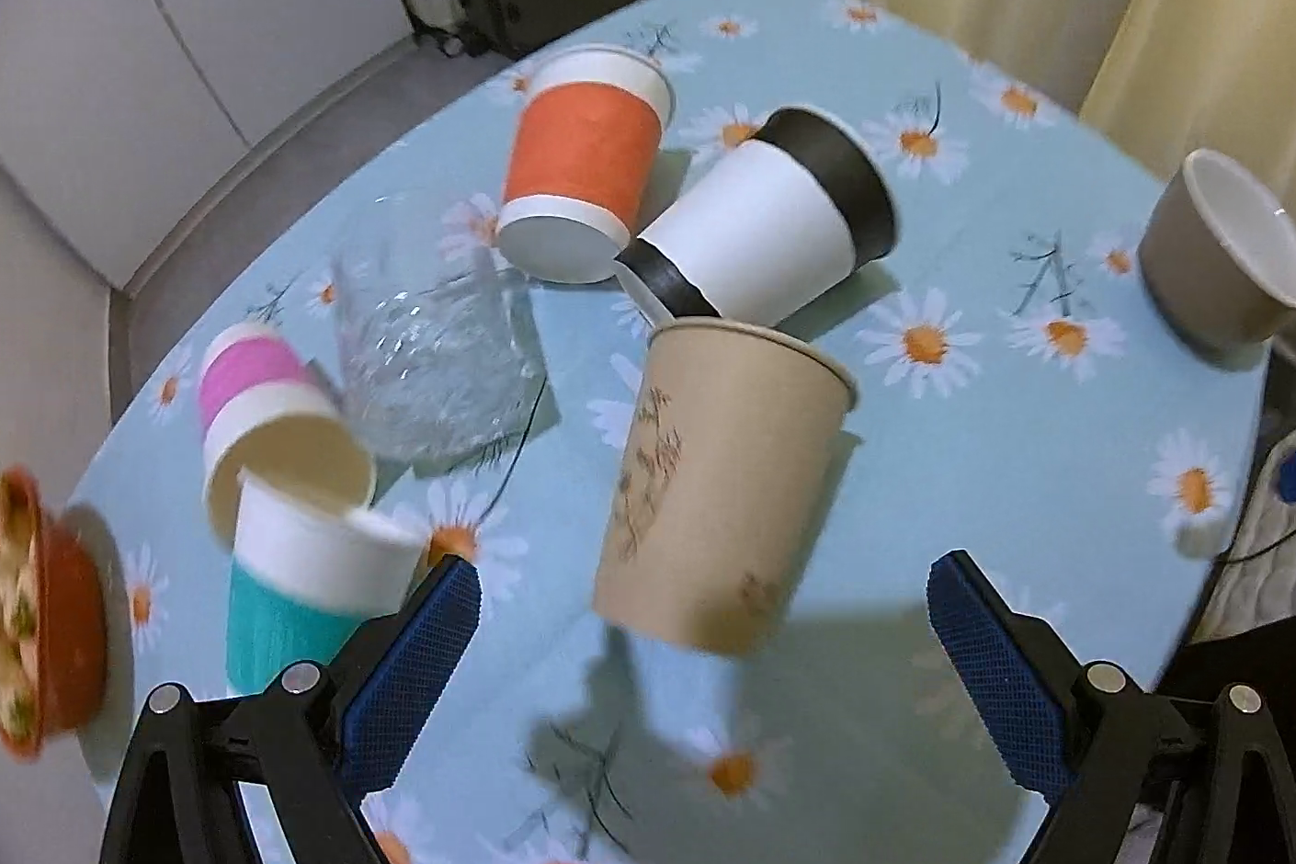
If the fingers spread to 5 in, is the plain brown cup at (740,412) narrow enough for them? Yes
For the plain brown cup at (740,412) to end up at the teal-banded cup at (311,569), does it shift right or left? left
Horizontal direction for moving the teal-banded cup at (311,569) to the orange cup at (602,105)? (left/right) right
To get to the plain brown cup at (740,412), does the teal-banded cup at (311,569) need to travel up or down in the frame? up
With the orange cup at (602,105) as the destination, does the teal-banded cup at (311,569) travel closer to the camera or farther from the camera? farther
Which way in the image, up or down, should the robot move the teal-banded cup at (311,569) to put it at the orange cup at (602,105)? up
